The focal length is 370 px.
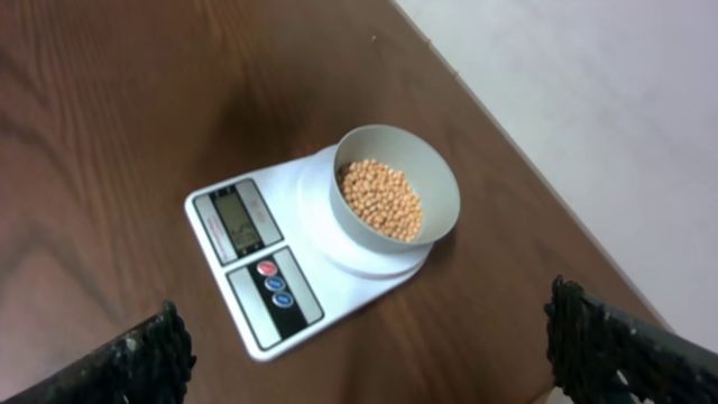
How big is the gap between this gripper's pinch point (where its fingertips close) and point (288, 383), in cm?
21.4

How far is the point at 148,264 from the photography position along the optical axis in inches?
11.13

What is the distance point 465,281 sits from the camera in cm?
38.7

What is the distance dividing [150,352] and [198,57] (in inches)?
15.96

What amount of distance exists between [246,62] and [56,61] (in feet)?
0.601

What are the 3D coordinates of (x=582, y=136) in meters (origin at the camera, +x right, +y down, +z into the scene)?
(0.301, -0.084, 0.479)

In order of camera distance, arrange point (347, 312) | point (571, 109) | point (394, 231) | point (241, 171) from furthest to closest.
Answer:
point (571, 109)
point (241, 171)
point (394, 231)
point (347, 312)

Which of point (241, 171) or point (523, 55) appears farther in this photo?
point (523, 55)

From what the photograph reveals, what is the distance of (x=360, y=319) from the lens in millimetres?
322

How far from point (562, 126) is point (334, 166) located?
0.362 meters

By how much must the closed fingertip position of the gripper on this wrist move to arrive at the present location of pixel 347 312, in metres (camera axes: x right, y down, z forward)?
(-0.007, 0.057, 0.204)

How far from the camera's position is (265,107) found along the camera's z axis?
411mm

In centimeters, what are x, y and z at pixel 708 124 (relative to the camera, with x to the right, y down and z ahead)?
(37.3, -8.0, 38.1)

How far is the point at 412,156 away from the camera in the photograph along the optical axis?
0.353 meters

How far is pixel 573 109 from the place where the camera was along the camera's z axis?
1.565ft

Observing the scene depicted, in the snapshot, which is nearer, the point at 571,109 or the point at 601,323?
the point at 601,323

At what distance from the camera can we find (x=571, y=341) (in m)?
0.079

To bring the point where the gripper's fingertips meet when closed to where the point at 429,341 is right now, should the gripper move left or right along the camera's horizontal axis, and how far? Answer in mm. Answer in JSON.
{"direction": "right", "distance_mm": 68}

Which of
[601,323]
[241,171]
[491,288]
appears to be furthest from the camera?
[491,288]

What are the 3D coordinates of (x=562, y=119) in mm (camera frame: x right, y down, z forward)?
(281, -109, 491)

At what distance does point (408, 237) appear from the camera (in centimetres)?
33.1

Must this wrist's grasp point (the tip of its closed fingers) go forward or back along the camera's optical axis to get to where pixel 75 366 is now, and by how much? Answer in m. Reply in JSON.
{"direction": "back", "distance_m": 0.026}

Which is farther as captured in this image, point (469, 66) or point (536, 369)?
point (469, 66)

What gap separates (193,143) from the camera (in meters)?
0.353

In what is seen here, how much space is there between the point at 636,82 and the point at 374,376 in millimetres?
434

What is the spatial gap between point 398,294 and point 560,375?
0.270 meters

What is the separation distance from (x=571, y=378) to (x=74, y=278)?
308mm
